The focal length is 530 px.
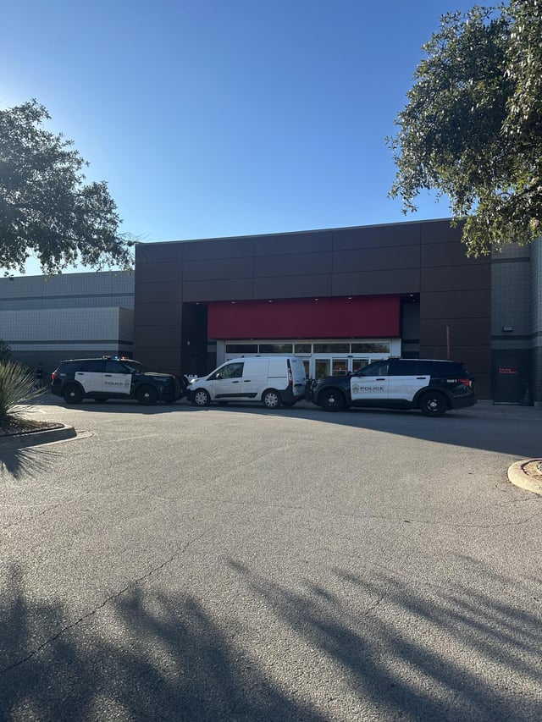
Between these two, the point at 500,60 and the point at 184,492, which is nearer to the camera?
the point at 184,492

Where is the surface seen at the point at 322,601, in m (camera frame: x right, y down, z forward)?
(0.35, 1.64, 3.62)

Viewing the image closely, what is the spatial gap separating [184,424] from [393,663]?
10.6 meters

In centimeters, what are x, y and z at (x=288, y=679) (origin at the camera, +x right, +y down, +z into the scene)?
(9, 164, 274)

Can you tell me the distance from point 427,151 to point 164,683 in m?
8.41

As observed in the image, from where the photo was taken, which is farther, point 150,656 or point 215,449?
point 215,449

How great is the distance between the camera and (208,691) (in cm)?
264

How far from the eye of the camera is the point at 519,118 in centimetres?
690

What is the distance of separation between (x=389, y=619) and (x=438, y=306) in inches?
867

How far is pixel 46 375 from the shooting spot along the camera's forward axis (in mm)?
30406

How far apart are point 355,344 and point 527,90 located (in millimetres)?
20141

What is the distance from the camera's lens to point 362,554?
4473 millimetres

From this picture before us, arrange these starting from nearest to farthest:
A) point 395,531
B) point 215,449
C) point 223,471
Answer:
point 395,531
point 223,471
point 215,449

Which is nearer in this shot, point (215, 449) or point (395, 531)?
point (395, 531)

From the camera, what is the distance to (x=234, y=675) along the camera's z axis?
2779 mm

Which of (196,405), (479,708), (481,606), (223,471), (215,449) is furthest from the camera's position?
(196,405)

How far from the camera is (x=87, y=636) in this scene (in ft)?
10.3

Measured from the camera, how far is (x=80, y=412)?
16.7 m

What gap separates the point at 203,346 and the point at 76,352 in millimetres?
7333

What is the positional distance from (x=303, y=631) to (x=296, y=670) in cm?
41

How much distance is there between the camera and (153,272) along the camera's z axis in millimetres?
28297

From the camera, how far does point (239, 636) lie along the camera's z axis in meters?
3.16

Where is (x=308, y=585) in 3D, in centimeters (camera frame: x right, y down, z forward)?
(27, 163, 386)
